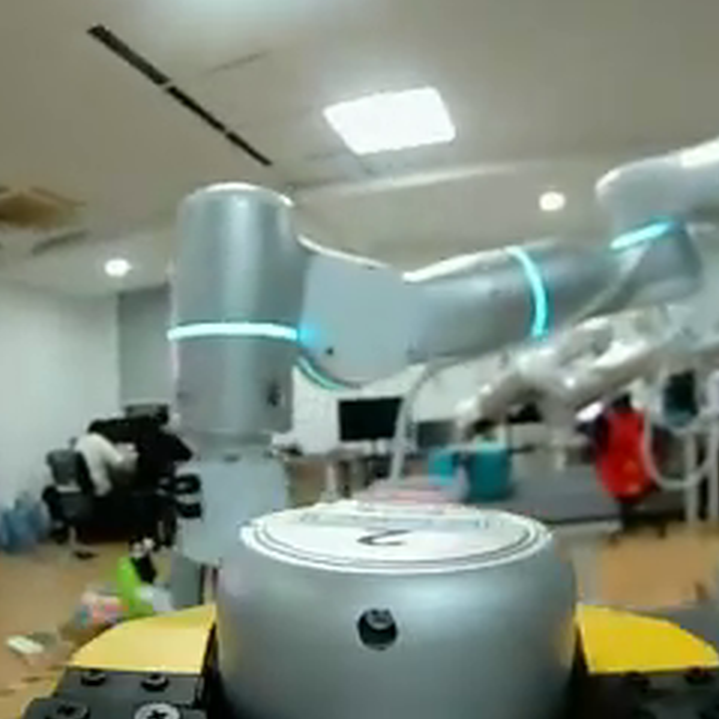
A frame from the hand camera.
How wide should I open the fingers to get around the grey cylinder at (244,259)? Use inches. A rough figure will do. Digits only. 4
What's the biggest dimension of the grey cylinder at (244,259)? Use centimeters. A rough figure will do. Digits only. 19
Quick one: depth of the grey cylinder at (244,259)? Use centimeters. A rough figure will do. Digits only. 45
